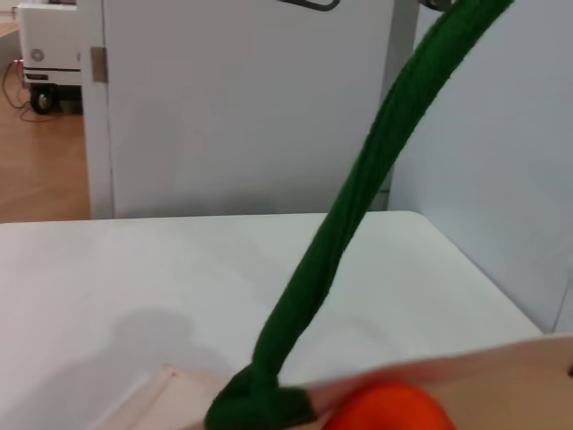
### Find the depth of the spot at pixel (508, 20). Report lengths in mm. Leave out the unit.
623

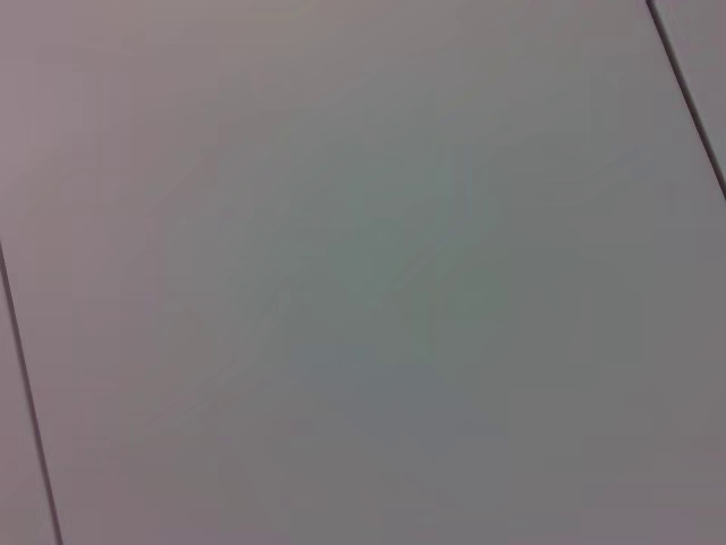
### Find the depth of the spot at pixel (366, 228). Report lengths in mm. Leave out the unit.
398

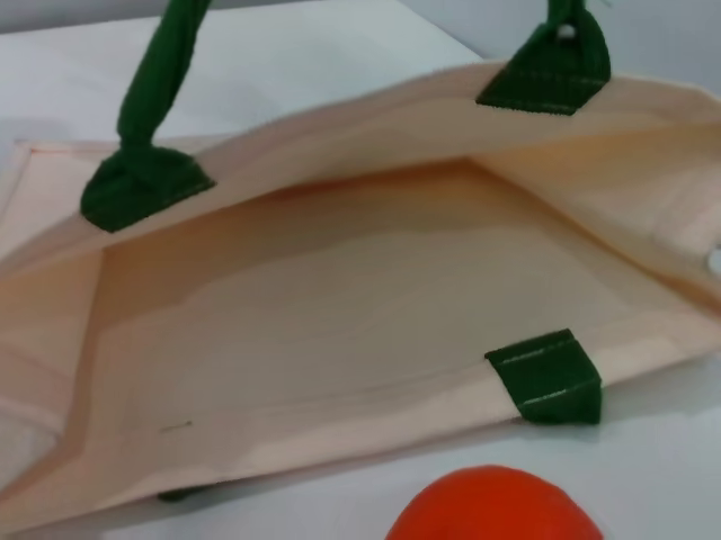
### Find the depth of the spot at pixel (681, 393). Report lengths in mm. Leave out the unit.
328

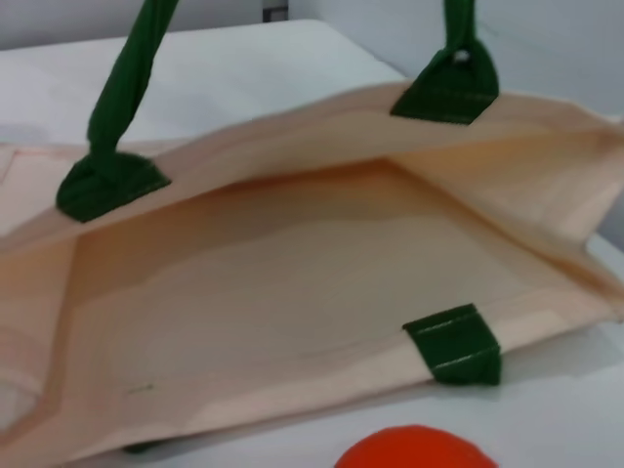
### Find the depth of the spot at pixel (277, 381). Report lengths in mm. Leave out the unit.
305

